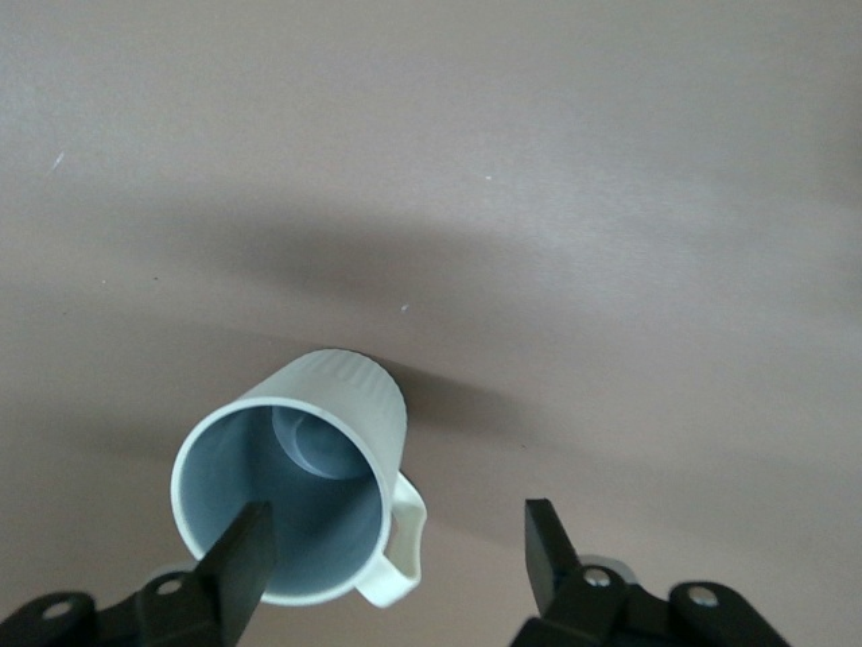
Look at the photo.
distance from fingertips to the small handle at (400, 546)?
About 147 mm.

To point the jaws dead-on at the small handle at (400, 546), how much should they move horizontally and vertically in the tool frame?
Left by 7 mm / down by 81 mm.

